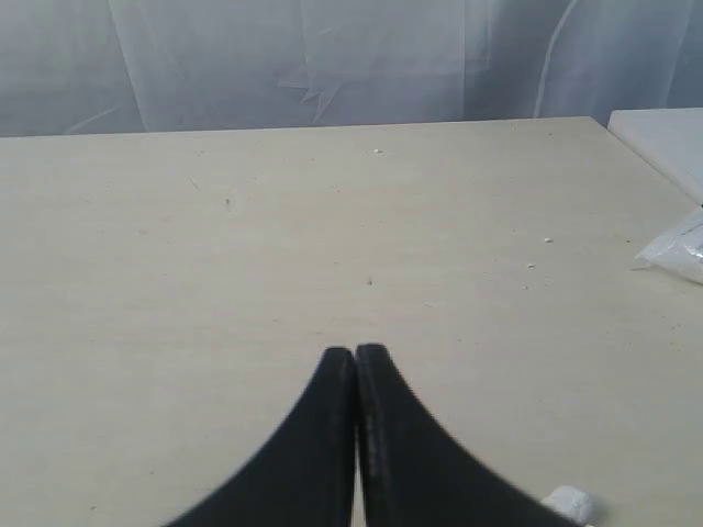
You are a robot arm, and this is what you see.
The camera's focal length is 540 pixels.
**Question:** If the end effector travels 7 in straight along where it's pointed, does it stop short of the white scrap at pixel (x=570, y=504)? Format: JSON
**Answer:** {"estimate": false}

